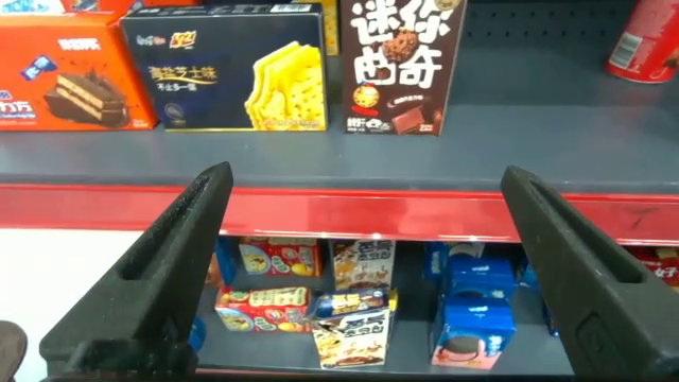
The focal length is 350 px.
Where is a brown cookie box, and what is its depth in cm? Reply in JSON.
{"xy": [399, 36], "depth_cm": 26.3}
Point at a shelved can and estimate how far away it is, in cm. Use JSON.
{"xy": [642, 62], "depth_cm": 37.5}
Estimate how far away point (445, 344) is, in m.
0.508
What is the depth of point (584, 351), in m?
0.082
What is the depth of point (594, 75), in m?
0.402
